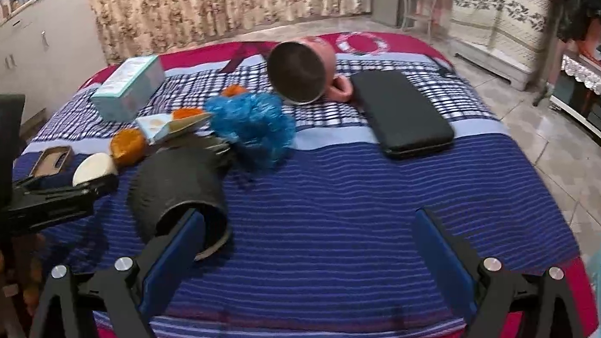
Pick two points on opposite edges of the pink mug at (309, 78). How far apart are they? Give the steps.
Actual span ≈ 7.6 cm
Opposite edges: (307, 36), (311, 102)
Span in pixels = √((311 − 307)² + (102 − 36)²) = 66 px
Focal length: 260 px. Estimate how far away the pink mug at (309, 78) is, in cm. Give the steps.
Depth = focal length × actual span ÷ span in pixels = 260 × 7.6 ÷ 66 = 29.9 cm
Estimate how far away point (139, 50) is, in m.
1.866
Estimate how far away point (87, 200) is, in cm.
14.5
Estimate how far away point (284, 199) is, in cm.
20.4
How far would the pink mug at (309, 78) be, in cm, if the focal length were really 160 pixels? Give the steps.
Depth = focal length × actual span ÷ span in pixels = 160 × 7.6 ÷ 66 = 18.4 cm
